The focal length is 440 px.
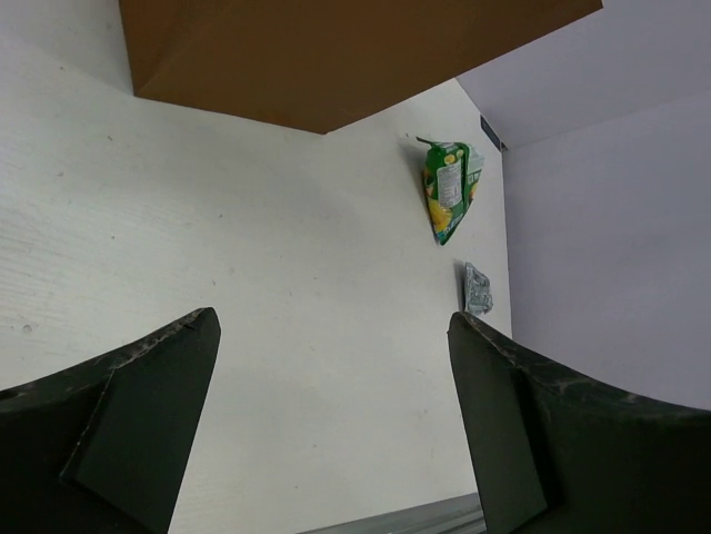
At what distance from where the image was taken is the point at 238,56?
11.41 inches

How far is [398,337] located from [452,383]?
15.0 centimetres

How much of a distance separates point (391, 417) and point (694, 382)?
54.5cm

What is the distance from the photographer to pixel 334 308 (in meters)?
0.443

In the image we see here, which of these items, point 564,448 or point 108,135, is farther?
point 108,135

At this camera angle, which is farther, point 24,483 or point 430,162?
point 430,162

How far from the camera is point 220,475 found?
0.316 meters

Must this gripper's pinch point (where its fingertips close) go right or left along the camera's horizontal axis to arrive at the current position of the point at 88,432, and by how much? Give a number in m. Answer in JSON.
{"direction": "left", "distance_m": 0.041}

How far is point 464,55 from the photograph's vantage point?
34.7cm

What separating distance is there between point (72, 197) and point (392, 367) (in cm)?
36.4

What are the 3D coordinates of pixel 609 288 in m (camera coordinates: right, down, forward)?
(0.486, 0.032, 0.802)

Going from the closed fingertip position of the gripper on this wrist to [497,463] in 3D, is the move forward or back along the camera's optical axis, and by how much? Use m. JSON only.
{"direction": "back", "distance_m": 0.049}

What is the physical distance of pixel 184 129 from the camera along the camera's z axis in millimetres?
335

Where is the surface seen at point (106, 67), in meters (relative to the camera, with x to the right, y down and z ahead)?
(-0.164, -0.139, 0.294)

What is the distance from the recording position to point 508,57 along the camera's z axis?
757 mm

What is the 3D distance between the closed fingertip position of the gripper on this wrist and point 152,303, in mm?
194

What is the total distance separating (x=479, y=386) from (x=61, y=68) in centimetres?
31.0

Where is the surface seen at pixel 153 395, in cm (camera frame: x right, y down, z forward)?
(-4.6, 2.9, 10.3)

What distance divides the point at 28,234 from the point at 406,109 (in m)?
0.514

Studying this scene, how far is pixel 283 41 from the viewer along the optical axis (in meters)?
0.285

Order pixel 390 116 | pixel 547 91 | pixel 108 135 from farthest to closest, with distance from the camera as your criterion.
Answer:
pixel 547 91
pixel 390 116
pixel 108 135

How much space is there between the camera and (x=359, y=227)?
1.630ft

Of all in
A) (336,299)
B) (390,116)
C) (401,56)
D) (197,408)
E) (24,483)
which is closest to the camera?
(24,483)

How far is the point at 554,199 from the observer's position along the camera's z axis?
908 mm

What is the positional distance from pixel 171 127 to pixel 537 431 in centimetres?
32.9

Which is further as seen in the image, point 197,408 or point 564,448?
point 197,408

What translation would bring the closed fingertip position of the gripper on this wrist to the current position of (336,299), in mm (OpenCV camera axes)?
(-6, 12, 297)
